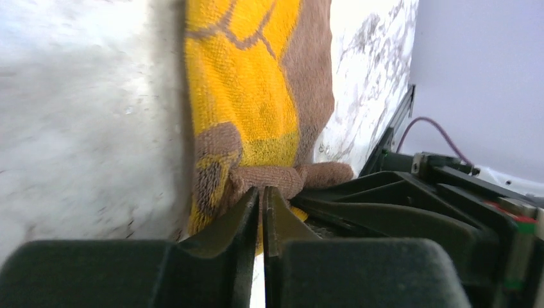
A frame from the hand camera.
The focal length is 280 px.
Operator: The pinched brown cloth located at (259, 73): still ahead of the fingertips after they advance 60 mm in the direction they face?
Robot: No.
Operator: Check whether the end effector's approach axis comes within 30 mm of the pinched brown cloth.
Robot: No.
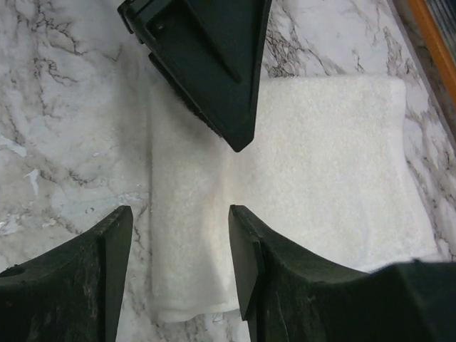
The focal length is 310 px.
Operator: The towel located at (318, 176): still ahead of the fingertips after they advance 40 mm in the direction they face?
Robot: Yes.
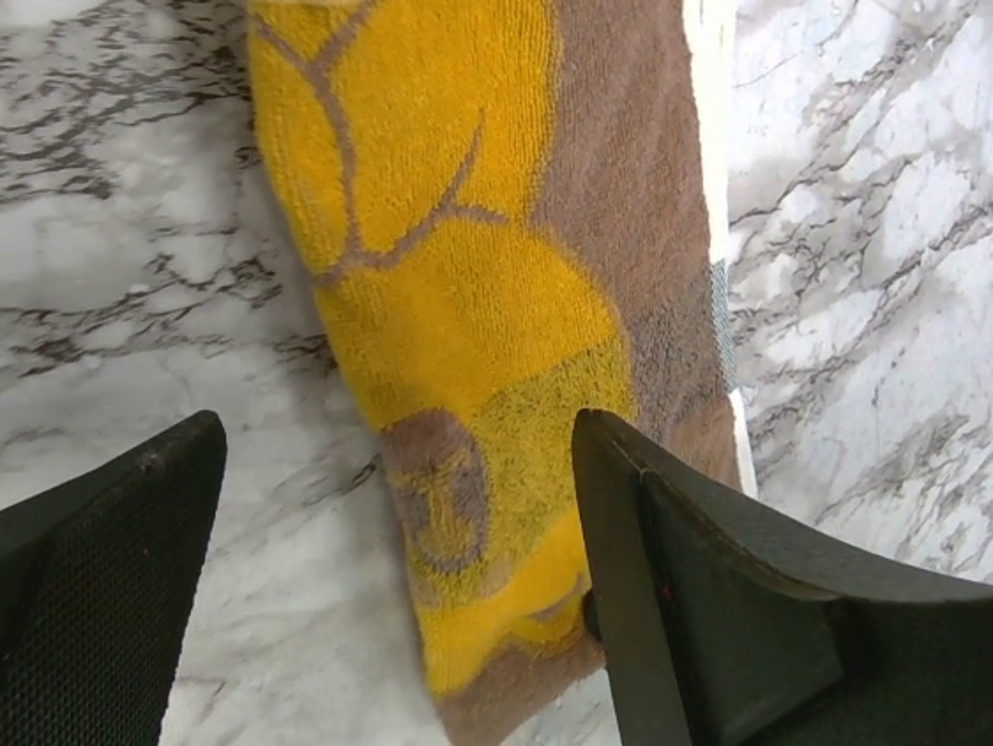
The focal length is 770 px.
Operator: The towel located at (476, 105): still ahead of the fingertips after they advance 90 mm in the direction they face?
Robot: No.
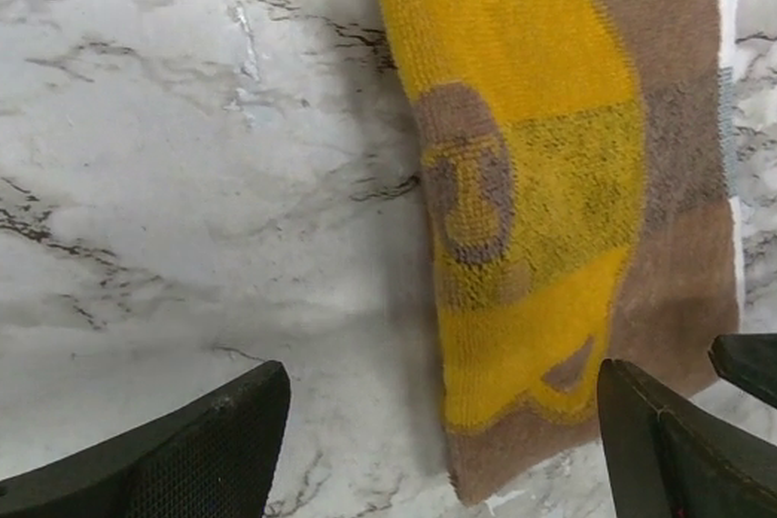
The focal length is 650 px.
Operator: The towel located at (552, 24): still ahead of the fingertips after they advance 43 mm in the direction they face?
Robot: Yes.
